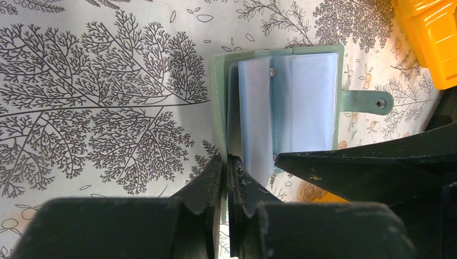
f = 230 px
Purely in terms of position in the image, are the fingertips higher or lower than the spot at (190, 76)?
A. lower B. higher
A
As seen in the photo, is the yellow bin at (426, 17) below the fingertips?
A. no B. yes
A
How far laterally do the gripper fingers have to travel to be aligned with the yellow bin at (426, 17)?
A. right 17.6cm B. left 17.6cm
A
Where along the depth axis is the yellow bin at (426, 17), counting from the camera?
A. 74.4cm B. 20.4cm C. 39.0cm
B
